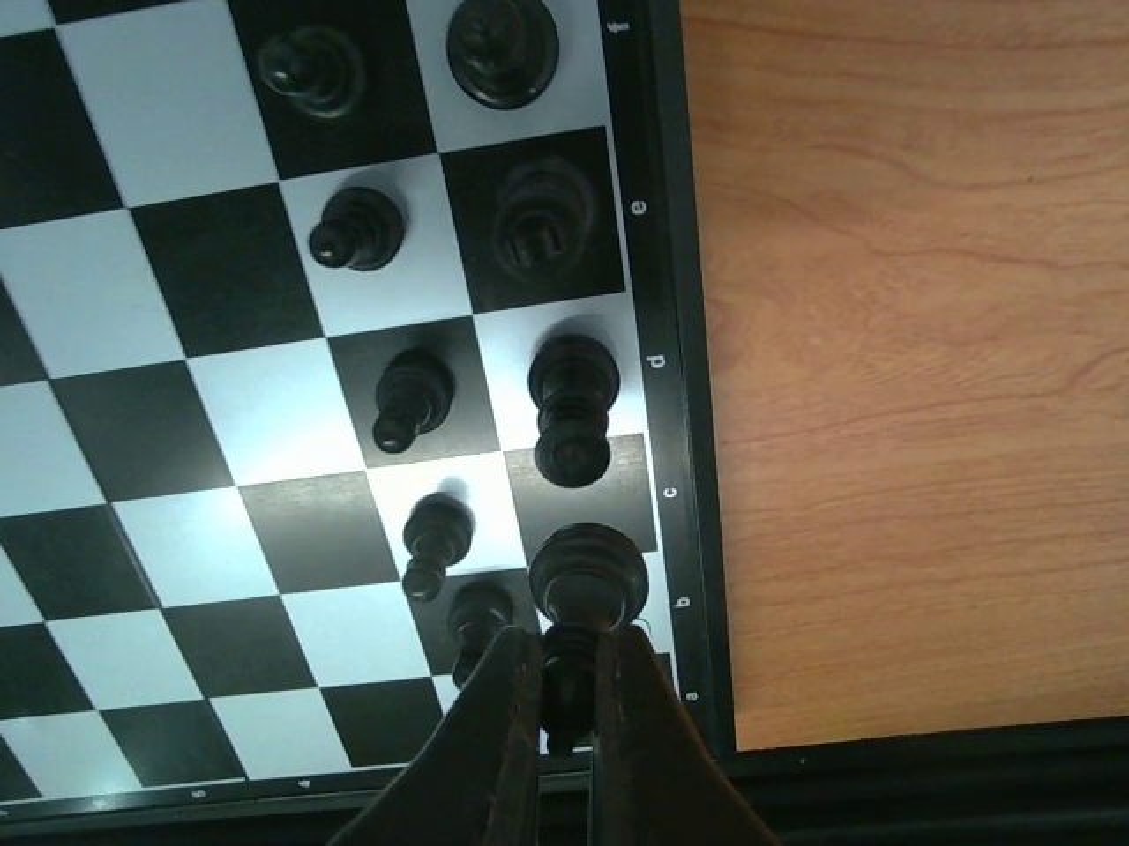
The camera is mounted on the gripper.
The estimated distance from the chessboard seen at (201, 647) to the dark pawn seen at (417, 383) is 102 mm.
The width across the dark pawn seen at (417, 383) works out to 16 mm.
To fit around the small black pawn seen at (441, 527), the fingers should spread 14 mm.
